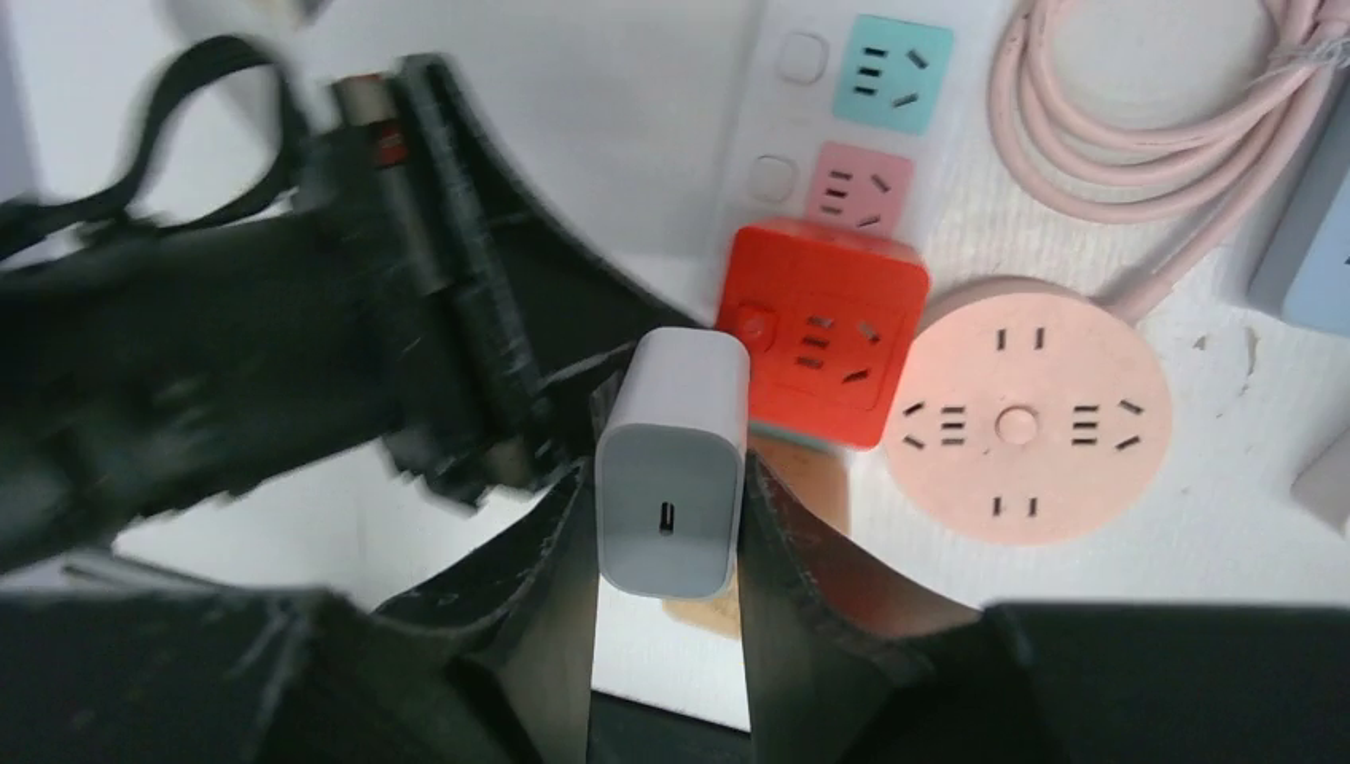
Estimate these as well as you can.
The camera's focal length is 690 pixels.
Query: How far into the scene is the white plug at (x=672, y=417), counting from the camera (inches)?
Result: Approximately 4.9 inches
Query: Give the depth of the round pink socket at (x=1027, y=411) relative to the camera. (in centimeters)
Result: Approximately 25.2 centimeters
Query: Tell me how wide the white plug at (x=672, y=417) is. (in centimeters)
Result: Approximately 2.7 centimeters
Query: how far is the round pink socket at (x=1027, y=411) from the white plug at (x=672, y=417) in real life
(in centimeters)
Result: Approximately 18.1 centimeters
